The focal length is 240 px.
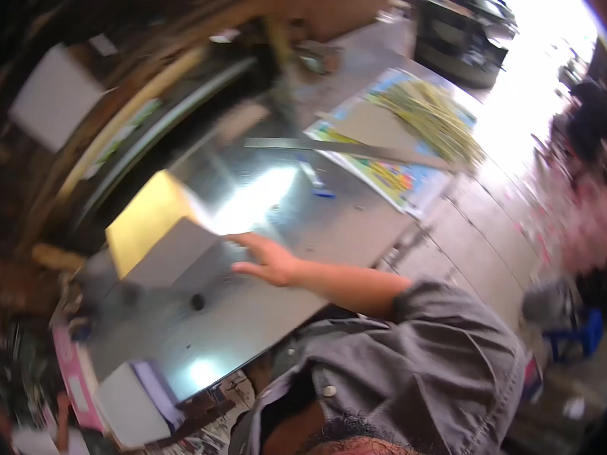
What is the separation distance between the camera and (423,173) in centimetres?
48.9

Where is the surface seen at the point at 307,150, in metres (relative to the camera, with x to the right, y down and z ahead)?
(0.011, -0.196, 0.576)

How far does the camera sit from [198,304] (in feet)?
1.627

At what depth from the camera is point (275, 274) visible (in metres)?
0.403

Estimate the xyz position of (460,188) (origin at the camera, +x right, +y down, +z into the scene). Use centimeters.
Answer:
(93.8, -23.0, 116.5)

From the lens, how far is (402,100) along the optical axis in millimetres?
539

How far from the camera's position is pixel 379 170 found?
0.521m

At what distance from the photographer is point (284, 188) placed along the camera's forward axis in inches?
36.83

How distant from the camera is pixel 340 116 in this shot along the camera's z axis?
571mm

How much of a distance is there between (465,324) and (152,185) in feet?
1.946

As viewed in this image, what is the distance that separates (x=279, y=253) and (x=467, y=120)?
2.043 feet

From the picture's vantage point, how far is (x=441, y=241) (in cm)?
111.0

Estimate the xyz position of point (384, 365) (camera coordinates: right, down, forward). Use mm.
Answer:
(81, 135, 193)

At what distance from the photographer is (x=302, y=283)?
1.311 feet
